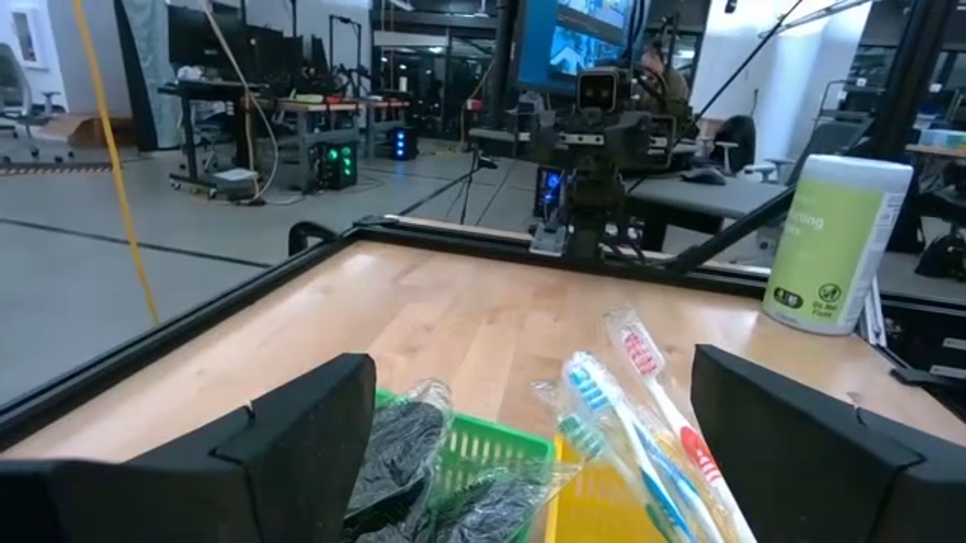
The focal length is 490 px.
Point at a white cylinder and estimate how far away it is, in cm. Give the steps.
Pixel: (850, 195)
Edge pixels: (805, 329), (862, 158)
Span in pixels = sqrt((862 - 805)^2 + (329 - 158)^2) = 180 px
Actual span ≈ 20.9 cm
Depth = focal length * actual span / span in pixels = 490 * 20.9 / 180 = 56.9 cm
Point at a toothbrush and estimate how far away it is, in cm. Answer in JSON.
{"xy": [584, 382], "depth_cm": 28.6}
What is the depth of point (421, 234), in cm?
79.7
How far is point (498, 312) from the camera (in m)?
0.582
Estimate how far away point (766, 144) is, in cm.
475.5
